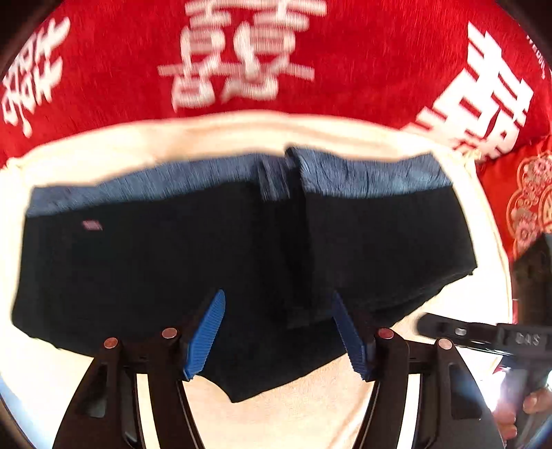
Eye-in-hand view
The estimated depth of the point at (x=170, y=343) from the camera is 0.07m.
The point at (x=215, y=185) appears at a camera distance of 0.24m.
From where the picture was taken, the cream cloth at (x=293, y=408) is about 0.18m away.
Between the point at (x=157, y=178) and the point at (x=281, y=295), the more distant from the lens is the point at (x=157, y=178).
